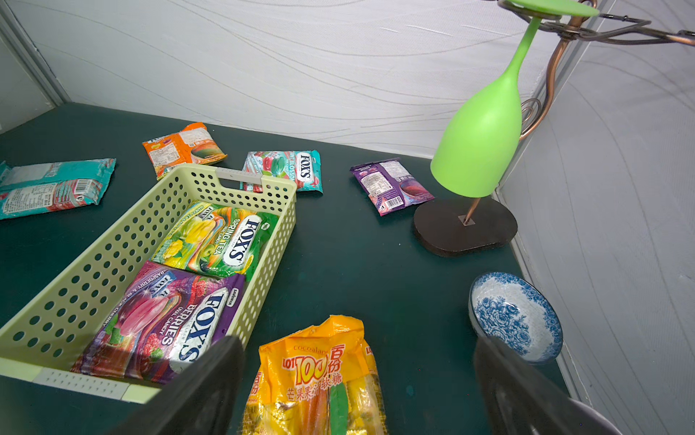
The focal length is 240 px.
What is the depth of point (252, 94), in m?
0.628
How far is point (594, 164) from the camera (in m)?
0.411
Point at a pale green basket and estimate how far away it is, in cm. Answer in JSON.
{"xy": [66, 334], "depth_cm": 28.1}
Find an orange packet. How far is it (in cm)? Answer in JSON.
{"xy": [189, 145], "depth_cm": 54.7}
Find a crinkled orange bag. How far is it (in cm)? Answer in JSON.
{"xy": [315, 390], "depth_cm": 25.2}
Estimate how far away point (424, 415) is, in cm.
29.3
